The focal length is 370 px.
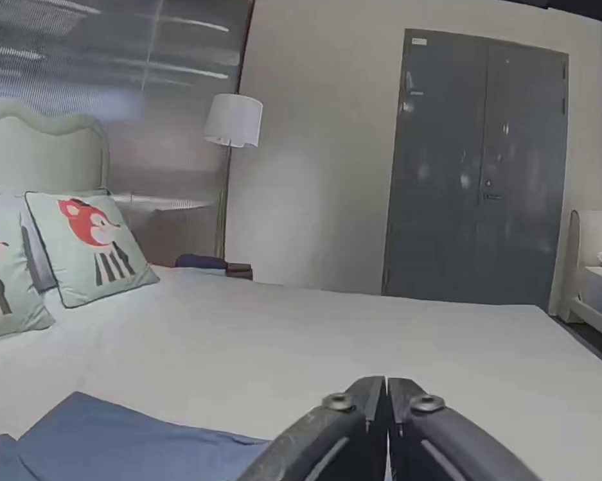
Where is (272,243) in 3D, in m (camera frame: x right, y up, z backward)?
(-0.243, -0.022, -3.064)

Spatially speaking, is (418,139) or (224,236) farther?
(224,236)

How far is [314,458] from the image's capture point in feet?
0.23

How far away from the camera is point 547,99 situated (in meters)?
2.34

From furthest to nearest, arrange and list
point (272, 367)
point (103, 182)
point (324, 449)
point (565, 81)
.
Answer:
1. point (565, 81)
2. point (103, 182)
3. point (272, 367)
4. point (324, 449)

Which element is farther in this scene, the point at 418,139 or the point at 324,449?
the point at 418,139

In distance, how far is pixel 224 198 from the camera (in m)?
3.08

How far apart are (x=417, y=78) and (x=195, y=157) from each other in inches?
71.42

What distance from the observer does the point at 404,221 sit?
277.8cm

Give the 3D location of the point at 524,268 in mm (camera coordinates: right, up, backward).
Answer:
(1785, -243, -2555)

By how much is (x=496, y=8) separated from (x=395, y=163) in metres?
1.67

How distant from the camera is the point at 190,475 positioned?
1.298 feet

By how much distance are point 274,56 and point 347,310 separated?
257.0 cm

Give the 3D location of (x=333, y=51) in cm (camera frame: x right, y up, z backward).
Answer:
(21.0, 157.4, -278.6)

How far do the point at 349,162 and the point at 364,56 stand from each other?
89.7 centimetres

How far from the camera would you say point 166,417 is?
0.53m

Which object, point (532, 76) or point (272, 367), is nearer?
point (272, 367)

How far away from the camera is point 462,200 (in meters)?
2.64

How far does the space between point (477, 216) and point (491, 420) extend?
241.4 cm

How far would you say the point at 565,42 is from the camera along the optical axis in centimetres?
222.6

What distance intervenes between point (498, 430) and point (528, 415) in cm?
8.6

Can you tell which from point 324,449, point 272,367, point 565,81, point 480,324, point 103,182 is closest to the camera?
point 324,449

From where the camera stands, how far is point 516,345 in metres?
0.82
